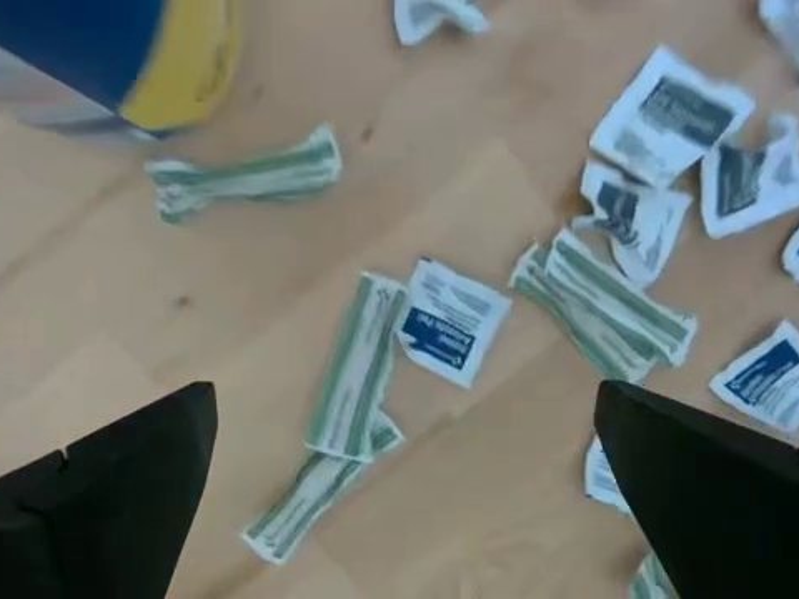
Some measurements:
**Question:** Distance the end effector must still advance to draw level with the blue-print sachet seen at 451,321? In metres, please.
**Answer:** approximately 0.137 m

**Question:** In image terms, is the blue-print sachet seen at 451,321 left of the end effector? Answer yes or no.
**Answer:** no

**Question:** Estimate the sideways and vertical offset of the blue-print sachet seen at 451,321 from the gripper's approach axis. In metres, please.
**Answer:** right 0.035 m, down 0.038 m

